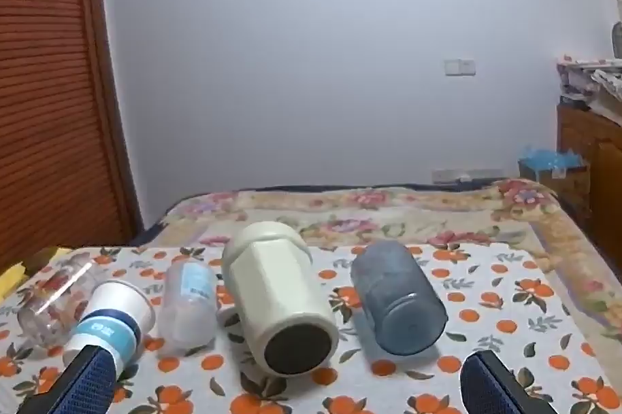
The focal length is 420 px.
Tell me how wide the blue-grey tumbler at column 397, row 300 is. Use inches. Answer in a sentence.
My estimate is 2.5 inches.
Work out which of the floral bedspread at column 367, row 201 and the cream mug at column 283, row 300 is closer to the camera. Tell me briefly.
The cream mug, it seems.
